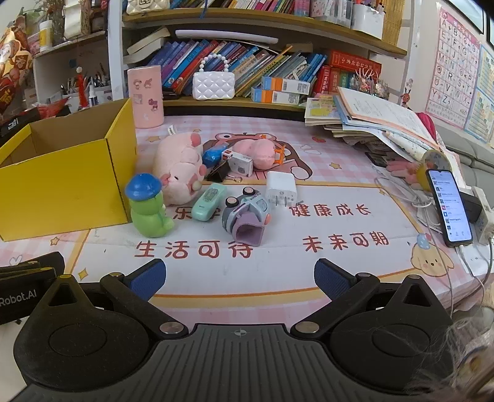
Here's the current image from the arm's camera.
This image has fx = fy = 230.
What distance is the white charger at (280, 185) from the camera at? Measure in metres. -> 0.32 metres
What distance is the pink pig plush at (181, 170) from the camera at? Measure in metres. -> 0.29 metres
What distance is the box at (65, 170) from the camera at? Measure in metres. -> 0.20 metres
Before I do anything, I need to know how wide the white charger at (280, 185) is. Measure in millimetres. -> 42 millimetres
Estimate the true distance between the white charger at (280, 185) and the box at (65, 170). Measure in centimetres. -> 28 centimetres
